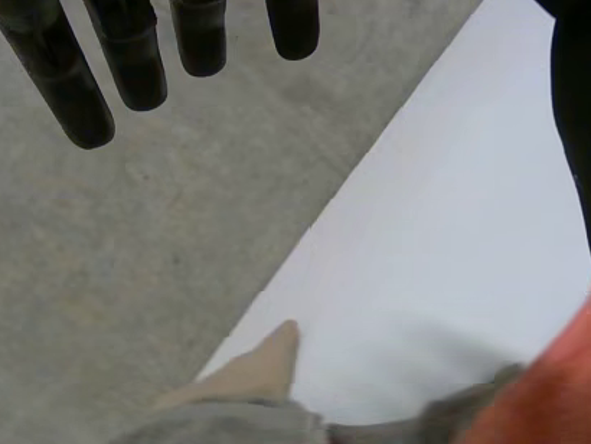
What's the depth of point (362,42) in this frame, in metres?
0.684 m

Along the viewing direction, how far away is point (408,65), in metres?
0.705 m

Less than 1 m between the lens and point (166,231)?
Yes

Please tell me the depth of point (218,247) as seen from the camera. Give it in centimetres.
64.6 cm

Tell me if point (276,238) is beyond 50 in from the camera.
No

